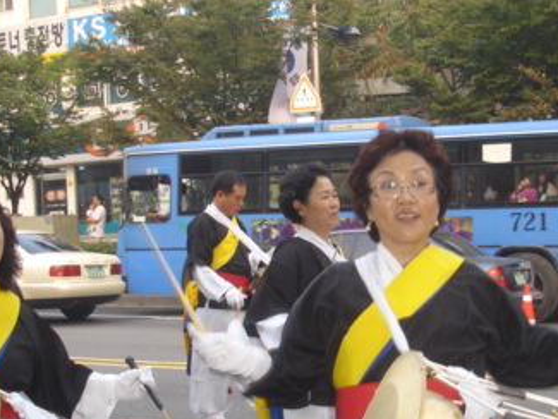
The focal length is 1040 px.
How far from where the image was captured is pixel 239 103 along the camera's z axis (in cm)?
2253

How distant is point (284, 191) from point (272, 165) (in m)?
11.9

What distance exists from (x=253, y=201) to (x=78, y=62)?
7.85 m

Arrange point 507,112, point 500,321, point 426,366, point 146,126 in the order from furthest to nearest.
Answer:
point 146,126, point 507,112, point 500,321, point 426,366

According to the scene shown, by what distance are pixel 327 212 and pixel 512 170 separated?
429 inches

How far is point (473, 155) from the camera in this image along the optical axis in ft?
51.6

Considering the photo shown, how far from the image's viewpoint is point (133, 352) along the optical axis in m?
12.4

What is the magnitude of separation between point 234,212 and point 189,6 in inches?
624

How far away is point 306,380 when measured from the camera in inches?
121

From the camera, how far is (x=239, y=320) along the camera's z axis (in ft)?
10.8

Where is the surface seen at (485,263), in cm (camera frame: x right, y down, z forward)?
(239, 63, 1199)

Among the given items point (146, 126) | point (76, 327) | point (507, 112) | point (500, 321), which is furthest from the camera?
point (146, 126)

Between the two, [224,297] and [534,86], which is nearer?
[224,297]

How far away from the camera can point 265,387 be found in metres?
3.09

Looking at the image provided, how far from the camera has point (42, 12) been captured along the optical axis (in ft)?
130

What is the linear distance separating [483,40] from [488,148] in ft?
16.0

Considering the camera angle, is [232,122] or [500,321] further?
[232,122]

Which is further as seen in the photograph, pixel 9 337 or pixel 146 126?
pixel 146 126

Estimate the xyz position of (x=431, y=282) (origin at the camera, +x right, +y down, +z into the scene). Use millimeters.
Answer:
(427, 204, 2897)

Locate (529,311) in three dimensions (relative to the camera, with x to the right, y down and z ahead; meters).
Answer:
(3.13, 1.28, 12.88)

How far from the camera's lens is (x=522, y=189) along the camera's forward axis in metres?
15.4

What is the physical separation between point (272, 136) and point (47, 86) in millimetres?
10359

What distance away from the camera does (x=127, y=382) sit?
11.2ft
